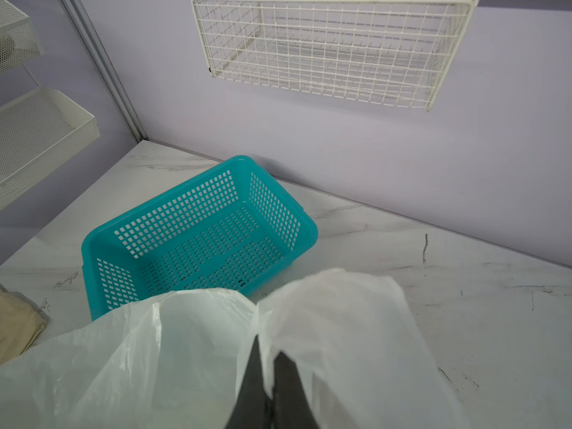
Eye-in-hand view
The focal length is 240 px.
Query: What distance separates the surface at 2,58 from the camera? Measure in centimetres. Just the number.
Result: 34.9
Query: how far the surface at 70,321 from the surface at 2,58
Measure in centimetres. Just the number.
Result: 43.4
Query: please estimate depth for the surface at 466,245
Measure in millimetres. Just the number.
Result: 515
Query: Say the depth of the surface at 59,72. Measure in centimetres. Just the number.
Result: 51.8
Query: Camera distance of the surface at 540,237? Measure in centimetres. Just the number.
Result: 49.0
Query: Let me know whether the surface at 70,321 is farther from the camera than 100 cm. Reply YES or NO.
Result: NO.
